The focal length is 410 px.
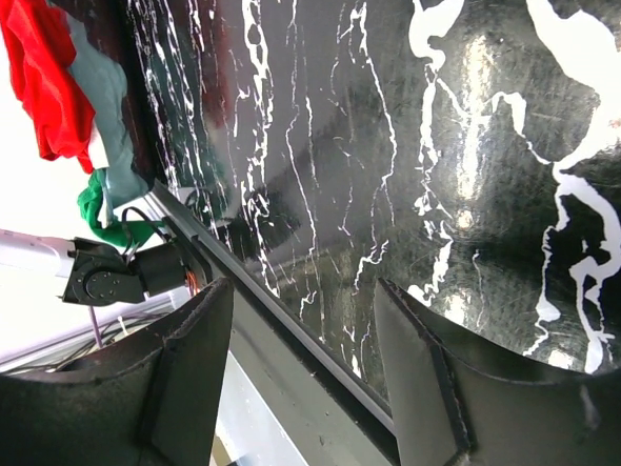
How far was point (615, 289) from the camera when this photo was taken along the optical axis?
102mm

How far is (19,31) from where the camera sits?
424mm

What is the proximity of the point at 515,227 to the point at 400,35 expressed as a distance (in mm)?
73

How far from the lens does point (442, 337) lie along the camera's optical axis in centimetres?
9.0

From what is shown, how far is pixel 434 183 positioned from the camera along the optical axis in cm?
14.4

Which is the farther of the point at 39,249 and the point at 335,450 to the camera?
the point at 39,249

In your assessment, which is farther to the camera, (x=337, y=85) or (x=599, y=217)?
(x=337, y=85)

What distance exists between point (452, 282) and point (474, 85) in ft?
0.226

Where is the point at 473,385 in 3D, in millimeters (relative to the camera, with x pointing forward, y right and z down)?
(62, 24, 23)

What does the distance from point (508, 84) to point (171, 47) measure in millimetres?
333

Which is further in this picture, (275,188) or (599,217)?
(275,188)

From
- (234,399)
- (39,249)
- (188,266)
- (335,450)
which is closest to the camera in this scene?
(335,450)

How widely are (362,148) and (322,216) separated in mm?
55

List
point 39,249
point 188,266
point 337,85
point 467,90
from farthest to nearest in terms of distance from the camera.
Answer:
point 188,266, point 39,249, point 337,85, point 467,90

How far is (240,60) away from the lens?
0.249 meters

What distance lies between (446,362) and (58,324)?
90.0cm

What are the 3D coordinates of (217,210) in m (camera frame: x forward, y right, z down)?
(0.389, -0.088, -0.021)

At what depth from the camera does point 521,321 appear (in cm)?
12.9

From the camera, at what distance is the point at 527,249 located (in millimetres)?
120

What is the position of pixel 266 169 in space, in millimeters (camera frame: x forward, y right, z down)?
(263, -28, -40)

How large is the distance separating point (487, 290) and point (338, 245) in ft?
0.292

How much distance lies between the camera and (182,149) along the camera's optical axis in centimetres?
43.3

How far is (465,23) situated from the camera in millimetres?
116
